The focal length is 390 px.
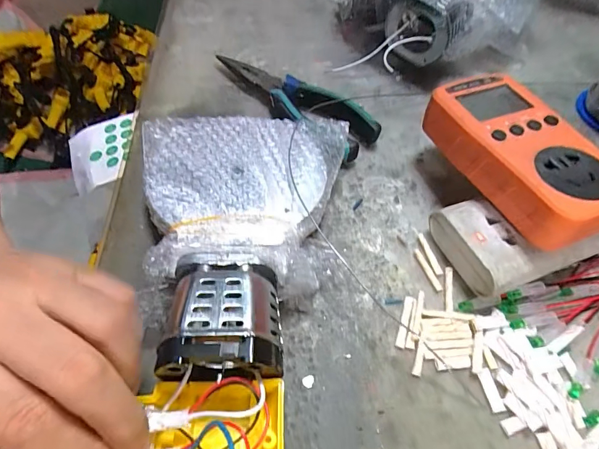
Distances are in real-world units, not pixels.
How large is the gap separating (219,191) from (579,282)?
23.7 centimetres

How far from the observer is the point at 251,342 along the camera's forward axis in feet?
0.548

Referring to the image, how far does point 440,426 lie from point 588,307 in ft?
0.410

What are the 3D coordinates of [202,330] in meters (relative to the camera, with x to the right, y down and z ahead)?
(-0.043, 0.046, 0.169)

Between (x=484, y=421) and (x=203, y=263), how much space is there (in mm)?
169

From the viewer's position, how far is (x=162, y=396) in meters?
0.181

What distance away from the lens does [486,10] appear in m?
0.345

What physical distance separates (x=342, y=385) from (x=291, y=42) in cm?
32.0

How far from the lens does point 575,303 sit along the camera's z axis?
240mm

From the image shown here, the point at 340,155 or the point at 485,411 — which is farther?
the point at 340,155

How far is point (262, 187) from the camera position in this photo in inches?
9.73

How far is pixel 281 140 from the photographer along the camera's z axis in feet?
0.906

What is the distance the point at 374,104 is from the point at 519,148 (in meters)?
0.135

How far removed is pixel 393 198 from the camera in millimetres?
282

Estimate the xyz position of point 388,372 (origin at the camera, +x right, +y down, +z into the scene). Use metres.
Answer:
(0.049, 0.082, 0.213)

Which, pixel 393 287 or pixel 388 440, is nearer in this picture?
pixel 388 440

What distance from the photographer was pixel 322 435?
0.194m

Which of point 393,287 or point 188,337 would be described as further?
point 393,287

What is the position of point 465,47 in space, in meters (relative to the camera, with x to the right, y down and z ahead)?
(0.160, -0.171, 0.371)

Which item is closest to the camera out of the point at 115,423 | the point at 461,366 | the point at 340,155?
the point at 115,423

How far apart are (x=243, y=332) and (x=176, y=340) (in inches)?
1.14

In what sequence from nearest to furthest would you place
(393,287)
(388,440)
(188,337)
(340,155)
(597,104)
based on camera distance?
(188,337) → (388,440) → (393,287) → (340,155) → (597,104)

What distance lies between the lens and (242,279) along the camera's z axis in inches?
7.38
